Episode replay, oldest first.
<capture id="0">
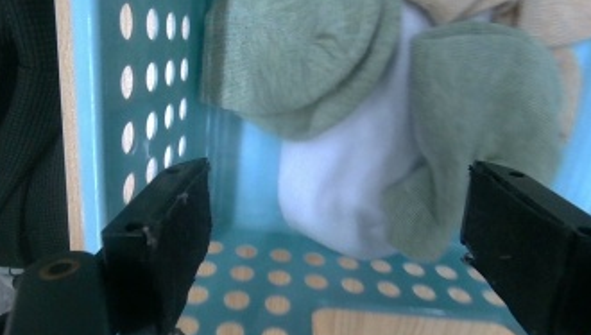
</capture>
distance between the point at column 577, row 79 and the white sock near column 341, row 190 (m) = 0.111
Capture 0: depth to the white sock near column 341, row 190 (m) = 0.157
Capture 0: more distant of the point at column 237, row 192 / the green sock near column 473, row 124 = point at column 237, row 192
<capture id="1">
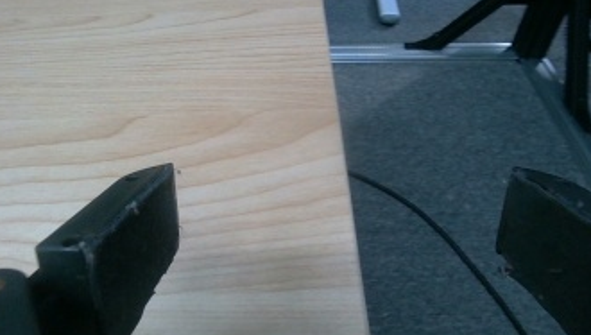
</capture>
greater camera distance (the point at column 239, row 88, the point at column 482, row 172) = point at column 482, row 172
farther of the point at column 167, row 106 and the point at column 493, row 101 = point at column 493, row 101
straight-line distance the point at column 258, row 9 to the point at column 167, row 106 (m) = 0.103
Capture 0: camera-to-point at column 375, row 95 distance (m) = 0.145
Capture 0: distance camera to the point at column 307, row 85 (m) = 0.142
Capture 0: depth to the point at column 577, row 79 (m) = 0.163
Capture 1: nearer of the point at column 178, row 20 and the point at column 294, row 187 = point at column 294, row 187
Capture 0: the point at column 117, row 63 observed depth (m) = 0.097
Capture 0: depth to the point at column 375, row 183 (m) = 0.157
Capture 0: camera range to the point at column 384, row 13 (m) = 0.134
